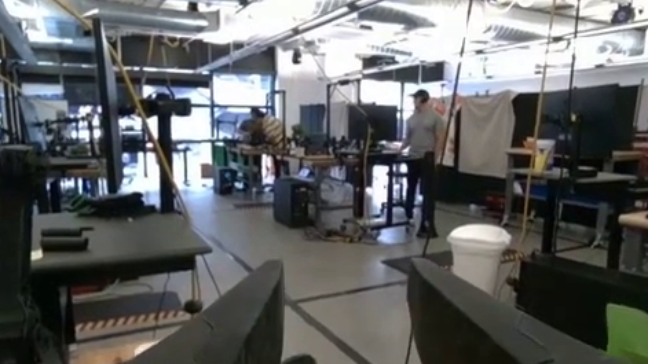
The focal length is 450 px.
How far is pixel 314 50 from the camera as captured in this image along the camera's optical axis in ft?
19.070

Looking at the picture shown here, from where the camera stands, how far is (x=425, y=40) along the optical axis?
5.865 m

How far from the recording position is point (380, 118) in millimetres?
5106

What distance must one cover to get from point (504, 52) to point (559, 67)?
70.4 centimetres

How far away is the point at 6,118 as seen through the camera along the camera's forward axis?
15.851ft

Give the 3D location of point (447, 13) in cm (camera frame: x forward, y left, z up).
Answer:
(543.0, -148.1, 202.6)

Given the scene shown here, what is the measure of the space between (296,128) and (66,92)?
9.157 feet

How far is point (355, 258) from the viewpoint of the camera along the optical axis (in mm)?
4342

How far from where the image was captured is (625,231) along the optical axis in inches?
102.82

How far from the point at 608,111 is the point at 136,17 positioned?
480.8 centimetres

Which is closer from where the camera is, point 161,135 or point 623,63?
point 161,135

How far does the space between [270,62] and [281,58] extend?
160 millimetres

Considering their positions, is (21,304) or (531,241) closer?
(21,304)

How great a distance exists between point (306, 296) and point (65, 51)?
4.368 meters

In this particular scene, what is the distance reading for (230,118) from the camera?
19.424 ft

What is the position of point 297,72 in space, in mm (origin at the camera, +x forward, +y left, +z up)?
(5928, 351, 1454)

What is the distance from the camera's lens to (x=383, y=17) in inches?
207.01

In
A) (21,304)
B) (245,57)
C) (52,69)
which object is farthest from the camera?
(245,57)

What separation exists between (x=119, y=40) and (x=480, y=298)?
584.3 cm

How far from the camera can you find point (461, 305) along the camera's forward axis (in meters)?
0.079

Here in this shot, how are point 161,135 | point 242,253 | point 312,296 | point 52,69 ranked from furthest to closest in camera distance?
point 52,69 → point 242,253 → point 312,296 → point 161,135

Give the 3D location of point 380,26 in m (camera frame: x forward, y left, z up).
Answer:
(5.827, -0.724, 2.005)

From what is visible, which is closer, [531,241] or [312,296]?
[312,296]
